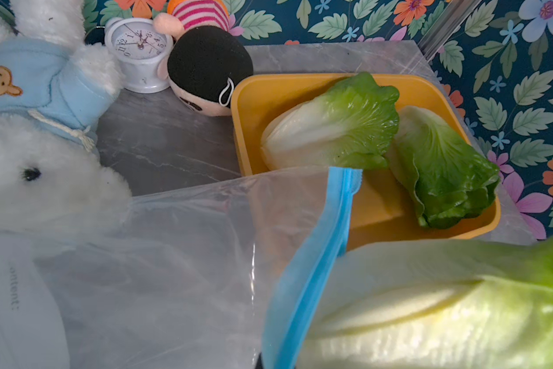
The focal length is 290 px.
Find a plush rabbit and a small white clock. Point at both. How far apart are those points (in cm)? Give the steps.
Plush rabbit: at (11, 143), depth ≈ 23.3 cm
Small white clock: at (140, 45), depth ≈ 36.9 cm
Gap across the image ≈ 14.3 cm
Depth gap = 36.9 - 23.3 = 13.6 cm
Distance = sqrt(gap across the image^2 + depth gap^2) = sqrt(14.3^2 + 13.6^2) = 19.7 cm
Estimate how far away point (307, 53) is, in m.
0.523
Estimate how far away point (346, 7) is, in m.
0.520
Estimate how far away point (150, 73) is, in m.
0.370
